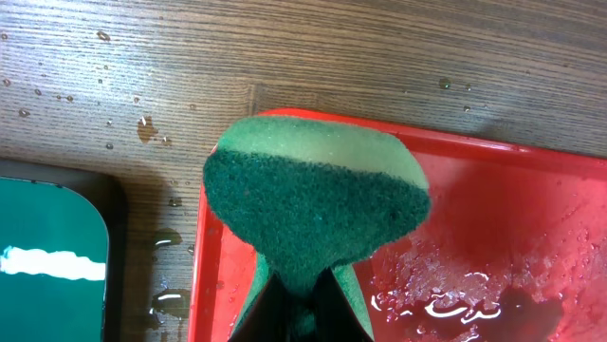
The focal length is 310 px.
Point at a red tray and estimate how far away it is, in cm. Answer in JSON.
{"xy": [491, 276], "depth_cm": 22.7}
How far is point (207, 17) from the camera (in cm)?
16.1
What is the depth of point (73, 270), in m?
0.183
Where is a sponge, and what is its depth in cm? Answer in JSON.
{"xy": [317, 184], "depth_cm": 7.0}
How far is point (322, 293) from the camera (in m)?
0.074
